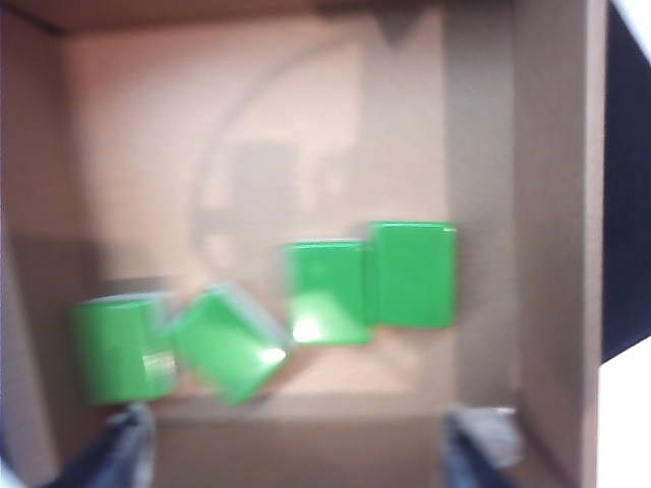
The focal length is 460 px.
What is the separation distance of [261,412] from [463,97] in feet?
0.551

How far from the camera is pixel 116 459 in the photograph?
0.082 m

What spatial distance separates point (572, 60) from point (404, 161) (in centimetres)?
7.2

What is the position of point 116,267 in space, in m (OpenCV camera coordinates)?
(-0.099, 0.010, 0.212)

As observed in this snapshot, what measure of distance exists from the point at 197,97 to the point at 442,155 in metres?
0.106

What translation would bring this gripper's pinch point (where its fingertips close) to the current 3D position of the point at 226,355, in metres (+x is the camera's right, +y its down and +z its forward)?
(-0.035, 0.008, 0.097)

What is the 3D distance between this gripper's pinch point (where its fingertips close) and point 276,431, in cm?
12.7

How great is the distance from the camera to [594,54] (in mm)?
133

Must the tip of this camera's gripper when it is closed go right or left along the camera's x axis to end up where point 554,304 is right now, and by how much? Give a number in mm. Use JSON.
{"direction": "right", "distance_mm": 89}

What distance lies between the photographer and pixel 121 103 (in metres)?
0.198

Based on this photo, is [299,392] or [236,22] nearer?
[236,22]

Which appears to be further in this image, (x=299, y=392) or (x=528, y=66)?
(x=299, y=392)

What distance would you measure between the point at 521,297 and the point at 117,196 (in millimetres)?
183

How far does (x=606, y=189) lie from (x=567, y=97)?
0.068 m

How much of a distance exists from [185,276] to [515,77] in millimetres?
164

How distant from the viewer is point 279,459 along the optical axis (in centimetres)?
19.1

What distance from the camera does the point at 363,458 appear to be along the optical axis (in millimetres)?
193

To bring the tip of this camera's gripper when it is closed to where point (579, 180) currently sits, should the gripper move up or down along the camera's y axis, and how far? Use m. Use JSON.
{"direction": "up", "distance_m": 0.058}

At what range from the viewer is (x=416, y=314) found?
185mm

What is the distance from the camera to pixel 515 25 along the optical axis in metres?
0.184

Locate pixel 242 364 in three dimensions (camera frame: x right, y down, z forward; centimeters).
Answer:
(-3.8, 5.0, 19.2)

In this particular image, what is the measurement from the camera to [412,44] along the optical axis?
18.7cm

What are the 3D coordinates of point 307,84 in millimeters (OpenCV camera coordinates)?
(-11, -67, 192)

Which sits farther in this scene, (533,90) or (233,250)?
(233,250)

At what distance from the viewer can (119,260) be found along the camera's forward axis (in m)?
0.211
